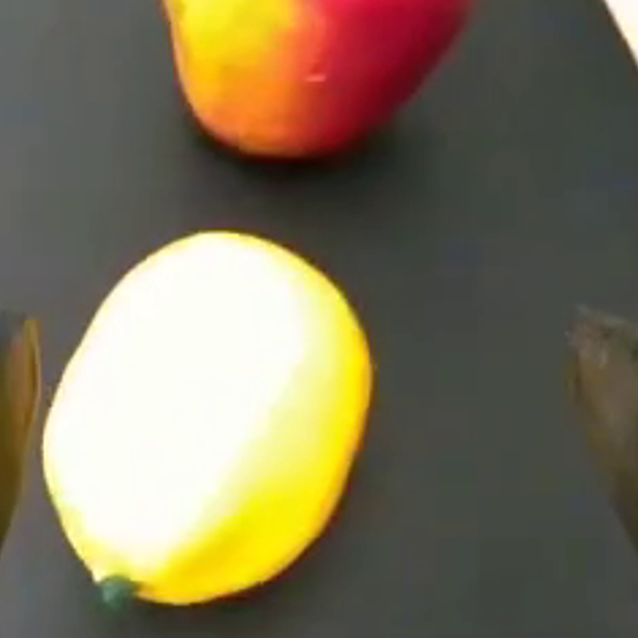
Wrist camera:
Which half of a mirrored copy of this photo contains the lemon, left or right?
(a) right (b) left
a
A person stands in front of the camera, facing it. Which of their hands, right or left, is nearer to the lemon?
(a) left (b) right
b
